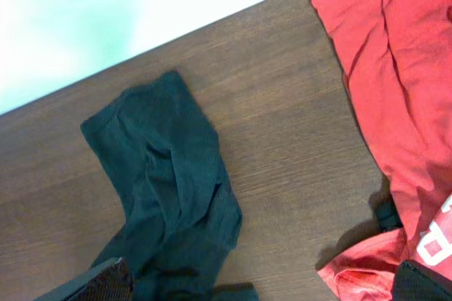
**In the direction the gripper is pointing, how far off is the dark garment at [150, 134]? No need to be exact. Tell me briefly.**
About 12 inches along the axis.

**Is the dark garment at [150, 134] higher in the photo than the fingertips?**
Yes.

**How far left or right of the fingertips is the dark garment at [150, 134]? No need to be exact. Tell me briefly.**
It comes to 6 inches left.

